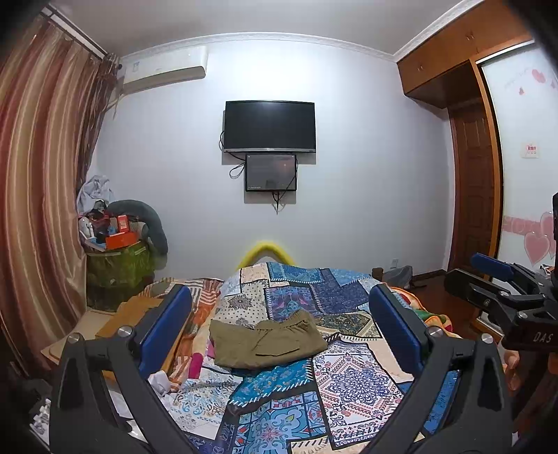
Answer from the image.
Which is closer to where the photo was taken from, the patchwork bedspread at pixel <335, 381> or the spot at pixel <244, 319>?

The patchwork bedspread at pixel <335, 381>.

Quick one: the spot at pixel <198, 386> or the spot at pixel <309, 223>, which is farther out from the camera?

The spot at pixel <309, 223> sits farther back.

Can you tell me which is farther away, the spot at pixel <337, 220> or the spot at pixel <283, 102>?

The spot at pixel <337, 220>.

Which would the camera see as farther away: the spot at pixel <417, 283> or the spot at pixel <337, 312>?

The spot at pixel <417, 283> is more distant.

